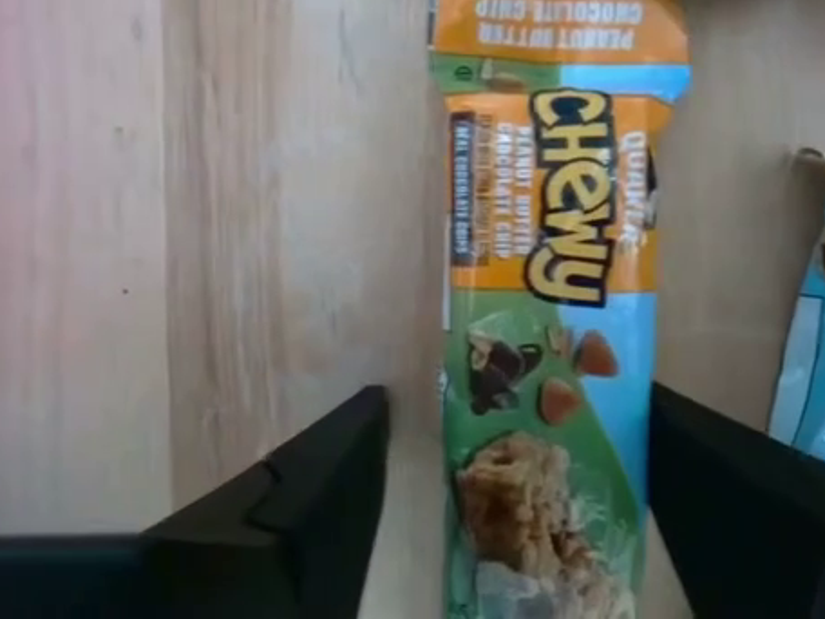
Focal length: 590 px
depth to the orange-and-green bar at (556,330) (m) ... 0.076
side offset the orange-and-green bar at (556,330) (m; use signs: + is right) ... +0.004
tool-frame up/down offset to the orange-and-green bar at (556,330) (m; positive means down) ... -0.026
